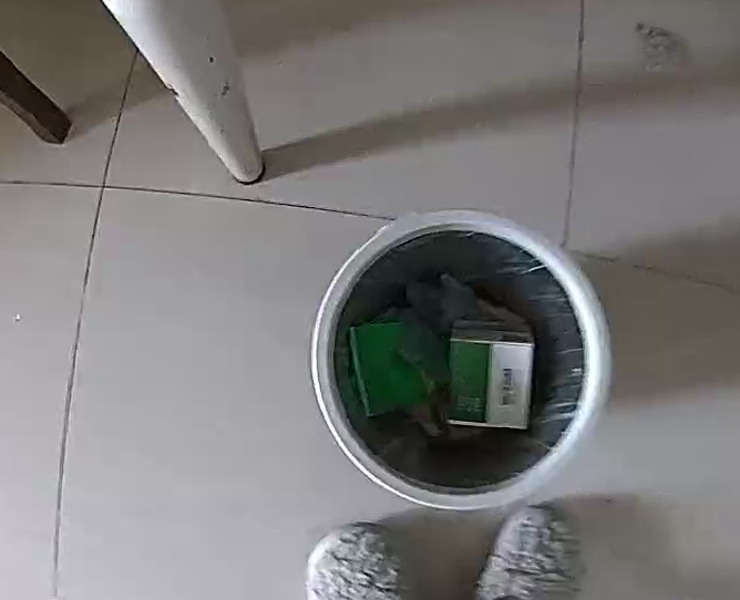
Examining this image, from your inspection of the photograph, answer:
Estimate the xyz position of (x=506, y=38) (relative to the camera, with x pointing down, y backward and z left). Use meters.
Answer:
(-0.368, -0.884, -0.186)

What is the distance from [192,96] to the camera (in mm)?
537

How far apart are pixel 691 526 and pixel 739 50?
0.723 m

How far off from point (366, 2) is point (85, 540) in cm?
80.7

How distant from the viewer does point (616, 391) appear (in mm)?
827

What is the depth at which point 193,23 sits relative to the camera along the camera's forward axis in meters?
0.429

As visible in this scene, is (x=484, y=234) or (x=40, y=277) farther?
(x=40, y=277)

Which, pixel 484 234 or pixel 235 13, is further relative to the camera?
pixel 235 13

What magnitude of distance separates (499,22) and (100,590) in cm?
93.0

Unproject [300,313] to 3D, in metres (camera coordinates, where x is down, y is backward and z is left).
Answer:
(0.016, -0.824, 0.084)

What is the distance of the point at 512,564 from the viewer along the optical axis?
738 mm

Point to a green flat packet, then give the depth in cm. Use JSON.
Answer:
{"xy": [386, 368], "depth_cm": 64.6}

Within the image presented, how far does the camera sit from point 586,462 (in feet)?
2.668

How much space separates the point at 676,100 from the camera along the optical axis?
884 mm

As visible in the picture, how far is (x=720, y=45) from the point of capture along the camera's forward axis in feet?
2.959

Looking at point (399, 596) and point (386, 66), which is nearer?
point (399, 596)

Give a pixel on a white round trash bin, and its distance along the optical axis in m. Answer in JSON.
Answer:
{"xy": [574, 368], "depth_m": 0.595}

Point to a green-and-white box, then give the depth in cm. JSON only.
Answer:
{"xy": [490, 380], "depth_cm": 62.6}

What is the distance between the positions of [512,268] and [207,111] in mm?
309

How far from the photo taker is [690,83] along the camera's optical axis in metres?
0.889
